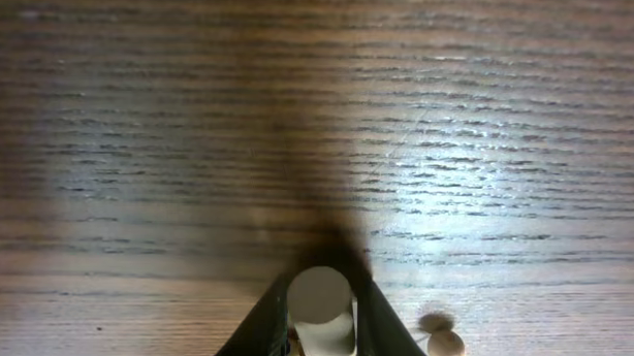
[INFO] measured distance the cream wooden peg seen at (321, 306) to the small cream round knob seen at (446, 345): 2.3 inches.
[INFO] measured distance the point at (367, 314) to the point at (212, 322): 2.2 inches.
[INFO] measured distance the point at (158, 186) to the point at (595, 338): 6.0 inches.
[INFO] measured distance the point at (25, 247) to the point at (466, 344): 5.4 inches.
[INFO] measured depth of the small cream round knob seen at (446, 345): 4.3 inches.
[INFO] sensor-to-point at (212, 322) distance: 4.2 inches.
